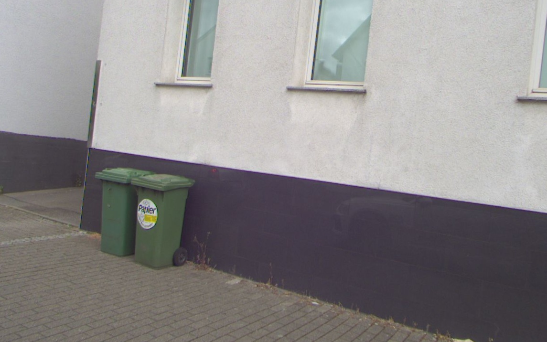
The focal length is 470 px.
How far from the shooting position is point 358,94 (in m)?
4.37

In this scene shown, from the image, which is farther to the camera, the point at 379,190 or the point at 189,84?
the point at 189,84

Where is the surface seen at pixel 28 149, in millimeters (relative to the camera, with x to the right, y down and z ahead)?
(-4409, -373, 8576)

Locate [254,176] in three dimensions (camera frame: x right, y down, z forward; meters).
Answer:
(-0.20, 0.06, 4.92)

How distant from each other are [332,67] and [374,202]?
148cm

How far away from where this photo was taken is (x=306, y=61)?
16.2 feet

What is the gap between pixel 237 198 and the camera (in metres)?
5.00

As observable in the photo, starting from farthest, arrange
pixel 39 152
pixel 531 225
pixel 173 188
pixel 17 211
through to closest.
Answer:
pixel 39 152 → pixel 17 211 → pixel 173 188 → pixel 531 225

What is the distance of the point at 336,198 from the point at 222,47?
2.09 meters

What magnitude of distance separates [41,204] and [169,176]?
349 centimetres

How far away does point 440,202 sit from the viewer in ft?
12.9

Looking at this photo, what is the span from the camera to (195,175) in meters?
5.29

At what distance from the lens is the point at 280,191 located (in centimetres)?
474

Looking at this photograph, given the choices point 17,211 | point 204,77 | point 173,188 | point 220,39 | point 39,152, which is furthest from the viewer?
point 39,152

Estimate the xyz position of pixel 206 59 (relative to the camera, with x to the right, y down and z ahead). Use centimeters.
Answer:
(-80, -129, 565)

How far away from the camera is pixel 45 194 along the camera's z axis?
8.71m

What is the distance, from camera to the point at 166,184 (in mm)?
4986

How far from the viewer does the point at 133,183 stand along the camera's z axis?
16.5 feet

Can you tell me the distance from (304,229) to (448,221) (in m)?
1.36

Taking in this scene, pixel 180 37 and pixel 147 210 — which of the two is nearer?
pixel 147 210

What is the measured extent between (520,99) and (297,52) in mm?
2118

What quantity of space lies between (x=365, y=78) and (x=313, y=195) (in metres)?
1.17

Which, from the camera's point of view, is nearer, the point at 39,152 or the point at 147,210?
the point at 147,210
